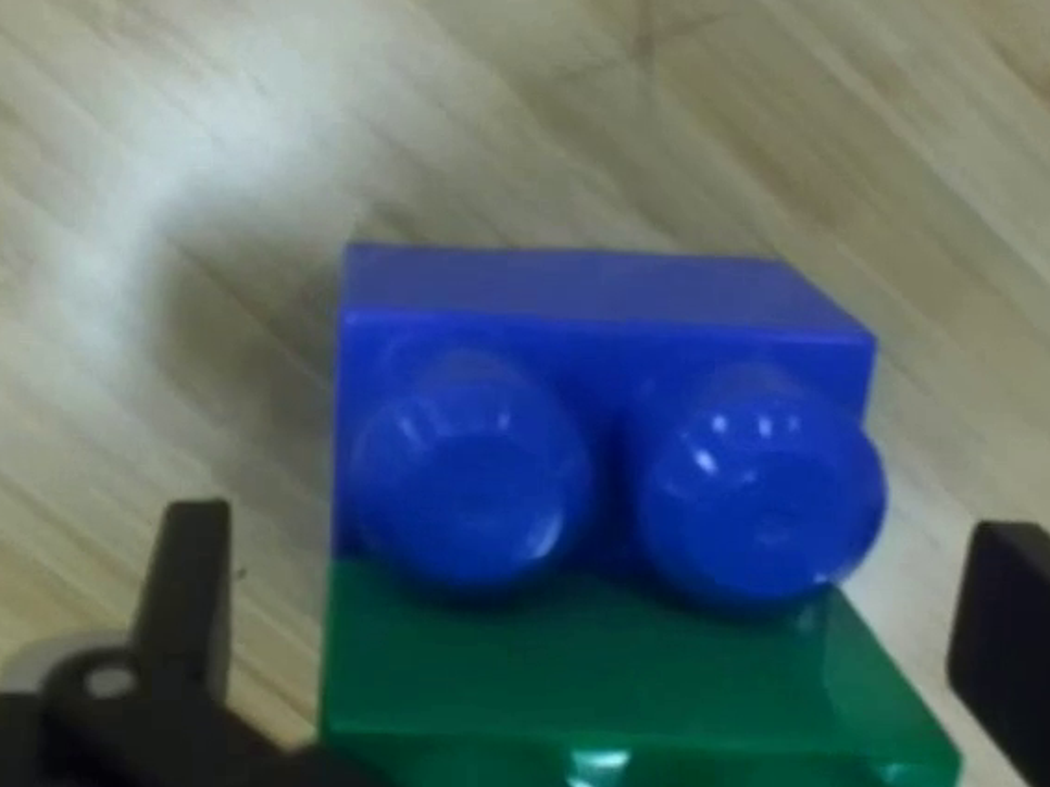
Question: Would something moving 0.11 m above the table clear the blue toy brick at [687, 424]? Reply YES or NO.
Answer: YES

